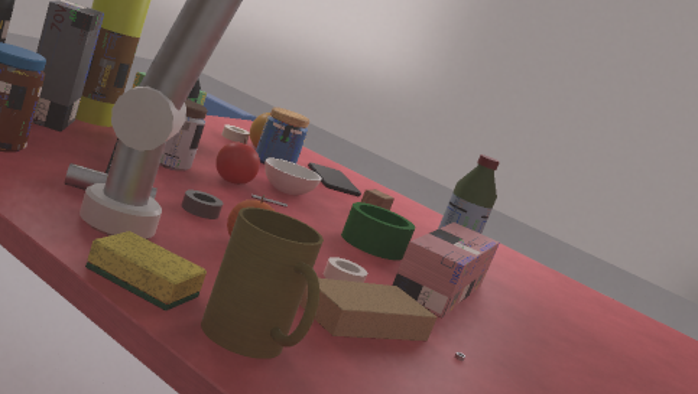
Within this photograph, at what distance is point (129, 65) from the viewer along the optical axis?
1.304 m

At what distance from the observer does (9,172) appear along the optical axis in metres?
0.930

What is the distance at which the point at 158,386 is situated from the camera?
186.8 centimetres

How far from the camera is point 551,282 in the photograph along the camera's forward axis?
138.4cm

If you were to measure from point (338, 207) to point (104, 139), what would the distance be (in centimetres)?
39.6

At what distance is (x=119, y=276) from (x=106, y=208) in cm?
12.8

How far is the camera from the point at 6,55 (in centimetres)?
95.5

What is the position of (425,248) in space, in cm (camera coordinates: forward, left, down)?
(100.2, -9.1, 6.3)

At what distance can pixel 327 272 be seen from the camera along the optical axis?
987mm

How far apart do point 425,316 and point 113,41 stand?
69.8 cm

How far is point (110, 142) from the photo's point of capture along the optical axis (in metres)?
1.228

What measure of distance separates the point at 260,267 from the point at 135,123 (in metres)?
0.249

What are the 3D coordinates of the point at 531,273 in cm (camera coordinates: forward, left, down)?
(139.1, -29.6, 12.6)

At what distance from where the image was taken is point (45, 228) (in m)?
0.809
